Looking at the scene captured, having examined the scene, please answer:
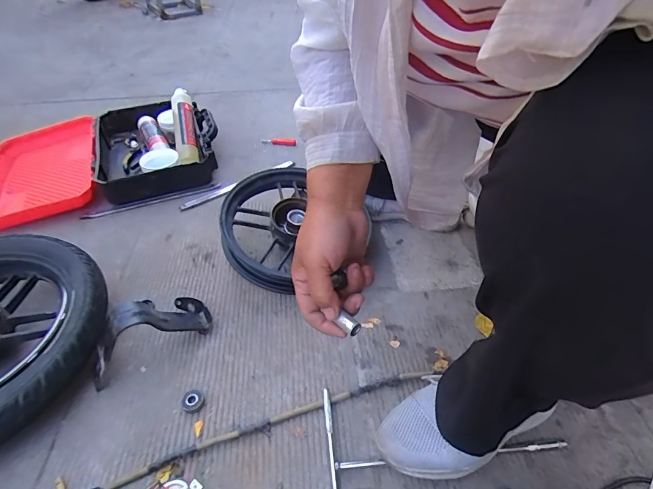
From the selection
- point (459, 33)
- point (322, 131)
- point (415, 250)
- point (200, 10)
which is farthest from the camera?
point (200, 10)

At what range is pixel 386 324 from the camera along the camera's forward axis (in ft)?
1.940

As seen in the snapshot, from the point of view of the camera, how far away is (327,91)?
37.2cm

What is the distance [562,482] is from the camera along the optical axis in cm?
42.7

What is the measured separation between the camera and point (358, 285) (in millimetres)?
379

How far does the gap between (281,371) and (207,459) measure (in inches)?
5.49

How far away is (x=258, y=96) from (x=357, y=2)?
3.677 ft

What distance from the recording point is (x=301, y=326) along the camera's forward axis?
0.584m

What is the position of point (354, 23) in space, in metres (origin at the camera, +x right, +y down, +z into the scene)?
(0.019, -0.154, 0.260)

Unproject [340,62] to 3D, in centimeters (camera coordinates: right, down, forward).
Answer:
(1.4, -17.9, 36.8)

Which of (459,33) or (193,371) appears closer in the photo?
(459,33)

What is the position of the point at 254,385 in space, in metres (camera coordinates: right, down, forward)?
(-0.099, 0.196, 0.519)

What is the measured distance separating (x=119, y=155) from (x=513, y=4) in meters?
1.096

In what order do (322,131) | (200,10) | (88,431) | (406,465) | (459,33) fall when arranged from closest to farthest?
(459,33) < (322,131) < (406,465) < (88,431) < (200,10)

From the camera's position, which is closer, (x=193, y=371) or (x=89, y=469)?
(x=89, y=469)

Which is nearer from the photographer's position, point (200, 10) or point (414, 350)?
point (414, 350)

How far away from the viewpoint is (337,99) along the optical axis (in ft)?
1.222

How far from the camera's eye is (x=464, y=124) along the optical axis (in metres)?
0.485

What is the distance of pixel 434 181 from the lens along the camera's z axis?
1.614 ft

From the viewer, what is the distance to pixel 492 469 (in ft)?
1.441

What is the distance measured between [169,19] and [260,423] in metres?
2.543

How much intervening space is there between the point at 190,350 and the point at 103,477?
0.177 metres

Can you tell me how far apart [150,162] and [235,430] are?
62.2cm
